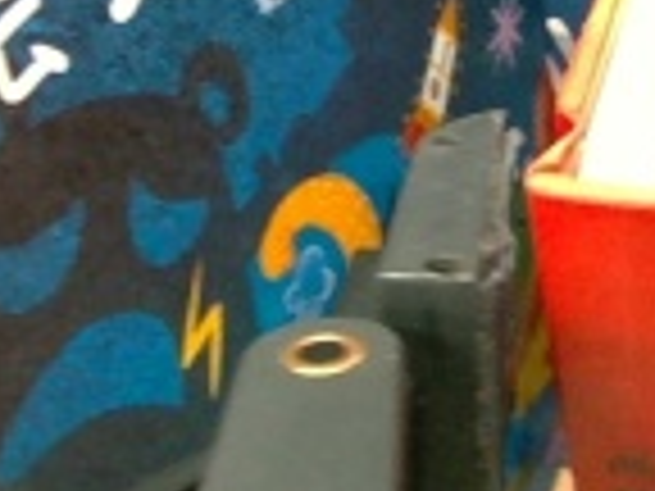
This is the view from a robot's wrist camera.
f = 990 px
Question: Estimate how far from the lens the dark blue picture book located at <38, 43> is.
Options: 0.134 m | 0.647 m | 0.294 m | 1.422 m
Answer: 0.134 m

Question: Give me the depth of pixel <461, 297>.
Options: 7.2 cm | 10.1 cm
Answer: 7.2 cm

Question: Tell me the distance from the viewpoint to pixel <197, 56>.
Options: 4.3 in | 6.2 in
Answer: 6.2 in

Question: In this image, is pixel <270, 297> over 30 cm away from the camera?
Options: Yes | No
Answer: No

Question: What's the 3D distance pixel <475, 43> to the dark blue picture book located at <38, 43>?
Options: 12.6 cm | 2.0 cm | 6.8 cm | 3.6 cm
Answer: 12.6 cm

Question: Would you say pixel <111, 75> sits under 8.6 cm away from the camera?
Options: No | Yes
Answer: No

